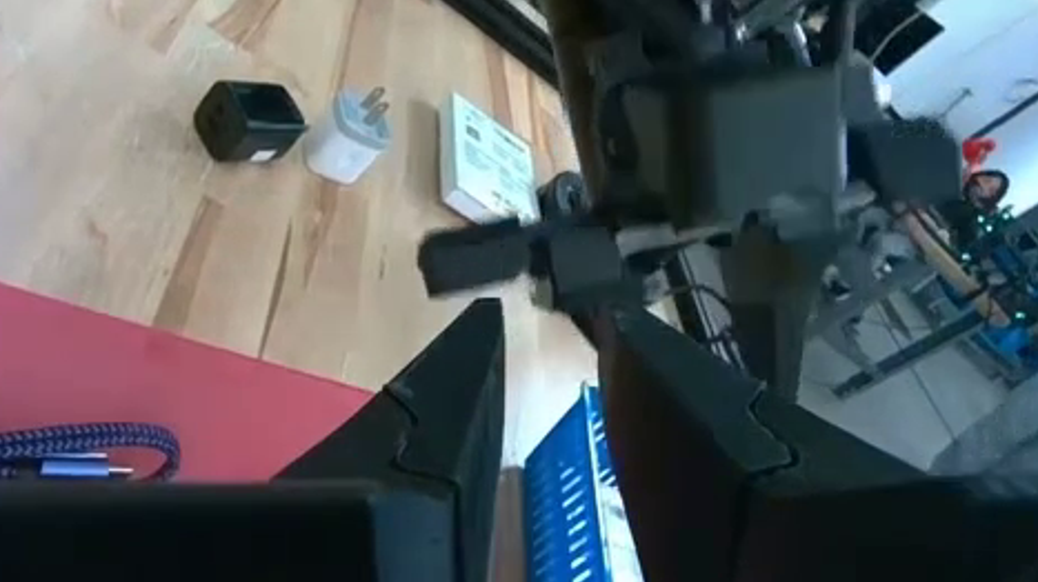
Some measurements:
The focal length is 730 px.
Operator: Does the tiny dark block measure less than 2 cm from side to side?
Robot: Nope.
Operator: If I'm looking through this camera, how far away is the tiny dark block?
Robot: 34.2 cm.
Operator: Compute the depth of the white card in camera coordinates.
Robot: 51.3 cm.
